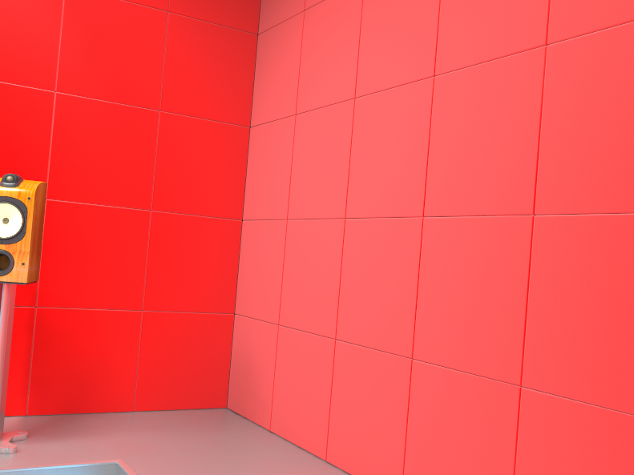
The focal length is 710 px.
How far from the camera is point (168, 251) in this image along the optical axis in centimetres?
358

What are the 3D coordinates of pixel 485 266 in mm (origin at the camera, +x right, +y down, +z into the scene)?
(526, 90, 2222)

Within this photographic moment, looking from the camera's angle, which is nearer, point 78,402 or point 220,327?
point 78,402

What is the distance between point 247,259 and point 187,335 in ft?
1.63

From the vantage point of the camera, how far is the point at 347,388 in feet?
9.22

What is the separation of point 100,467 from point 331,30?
2048 millimetres

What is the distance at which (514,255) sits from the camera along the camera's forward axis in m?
2.12

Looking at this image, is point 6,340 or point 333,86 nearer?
point 6,340

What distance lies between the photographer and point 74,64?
333 centimetres

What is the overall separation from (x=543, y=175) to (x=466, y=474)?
95 centimetres

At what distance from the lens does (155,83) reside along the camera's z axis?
11.6 feet

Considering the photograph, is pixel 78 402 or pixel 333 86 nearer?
pixel 333 86

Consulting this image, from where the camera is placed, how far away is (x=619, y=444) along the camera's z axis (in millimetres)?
1771

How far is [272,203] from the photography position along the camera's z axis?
351cm

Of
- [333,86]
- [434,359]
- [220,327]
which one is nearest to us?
[434,359]

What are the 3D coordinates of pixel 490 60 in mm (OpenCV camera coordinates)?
(557, -567, 2286)

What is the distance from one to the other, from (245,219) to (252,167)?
0.28 meters

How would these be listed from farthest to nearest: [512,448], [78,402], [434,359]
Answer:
[78,402] > [434,359] > [512,448]

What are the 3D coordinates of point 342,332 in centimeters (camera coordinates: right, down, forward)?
(10, 39, 287)

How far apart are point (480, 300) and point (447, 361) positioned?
248 mm

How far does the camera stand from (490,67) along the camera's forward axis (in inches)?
89.9

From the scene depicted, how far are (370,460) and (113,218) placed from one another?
1.70 meters

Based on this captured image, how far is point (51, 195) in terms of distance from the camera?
3287mm
